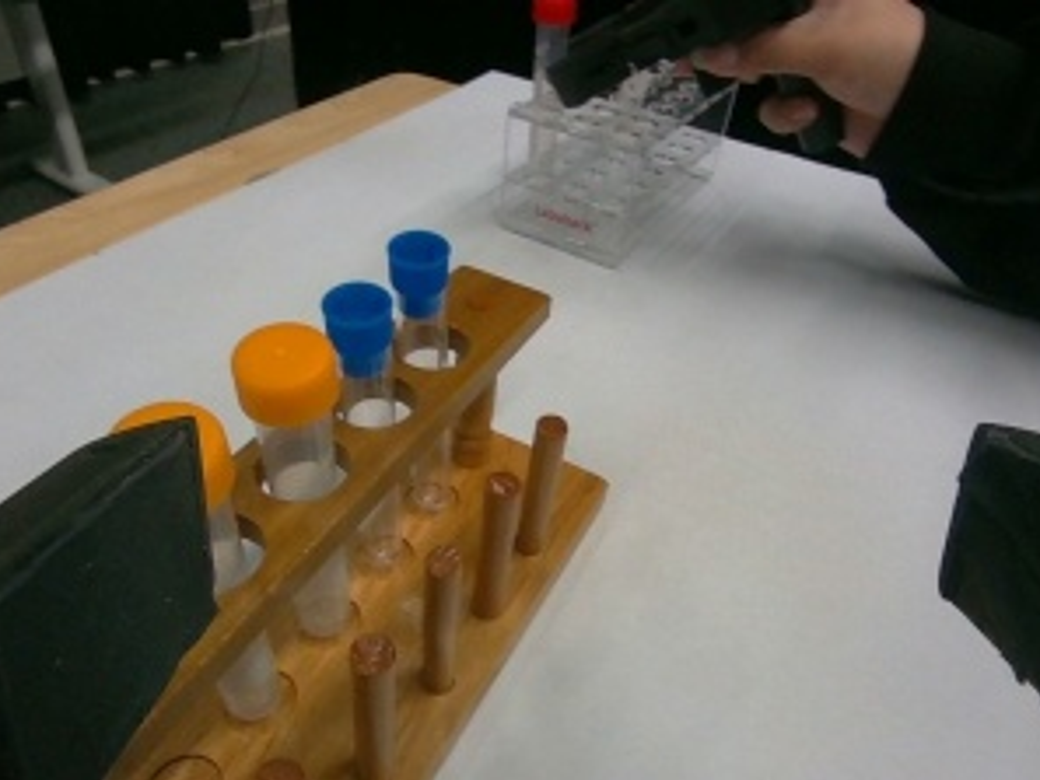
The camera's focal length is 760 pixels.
- After a horizontal flip (left swapped with right), which half of the image would the blue cap near (358, 302) be in, left or right?
= right
- Which way should I slide the picture under the crop box to centre the orange cap near (285, 365), left or right?
= right
